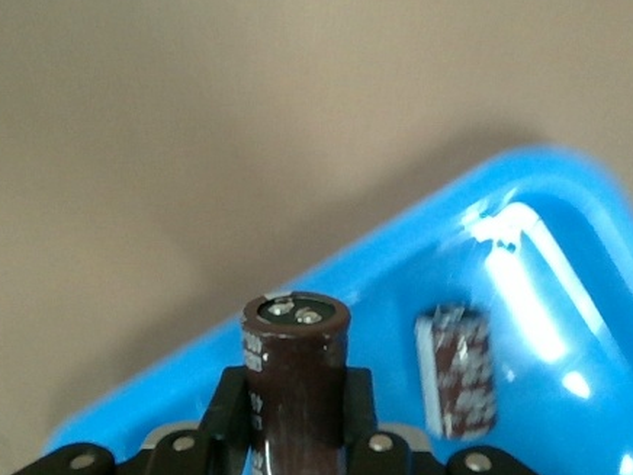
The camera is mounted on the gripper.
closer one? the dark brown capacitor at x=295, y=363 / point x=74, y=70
The dark brown capacitor at x=295, y=363

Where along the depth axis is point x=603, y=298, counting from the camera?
9.1 in

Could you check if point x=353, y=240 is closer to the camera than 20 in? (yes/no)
Yes

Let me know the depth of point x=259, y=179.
9.5 in

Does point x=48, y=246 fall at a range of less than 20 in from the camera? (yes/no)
Yes

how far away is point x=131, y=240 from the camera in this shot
9.9 in

